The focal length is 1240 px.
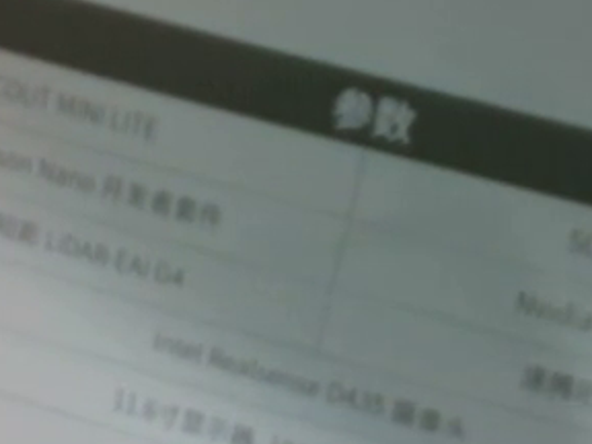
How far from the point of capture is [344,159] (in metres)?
0.129

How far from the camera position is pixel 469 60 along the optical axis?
0.409 ft

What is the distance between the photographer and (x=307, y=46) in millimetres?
130

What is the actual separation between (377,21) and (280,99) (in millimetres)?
13

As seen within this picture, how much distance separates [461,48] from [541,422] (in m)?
0.039

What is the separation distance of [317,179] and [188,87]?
0.056ft

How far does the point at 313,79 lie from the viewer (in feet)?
0.425

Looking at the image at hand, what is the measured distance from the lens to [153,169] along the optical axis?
5.34 inches

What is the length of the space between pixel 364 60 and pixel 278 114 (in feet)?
0.035

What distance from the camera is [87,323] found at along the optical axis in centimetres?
13.9

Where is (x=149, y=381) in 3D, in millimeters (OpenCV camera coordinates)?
(-16, 17, 137)

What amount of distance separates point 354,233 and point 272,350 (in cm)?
1.6

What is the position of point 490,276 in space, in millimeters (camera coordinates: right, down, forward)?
(20, 5, 125)

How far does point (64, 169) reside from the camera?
139 millimetres

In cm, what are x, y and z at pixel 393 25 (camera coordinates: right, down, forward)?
(1.0, -2.0, 12.7)

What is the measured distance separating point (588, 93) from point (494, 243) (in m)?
0.017

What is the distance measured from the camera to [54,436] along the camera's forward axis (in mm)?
142

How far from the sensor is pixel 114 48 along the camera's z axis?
136 mm
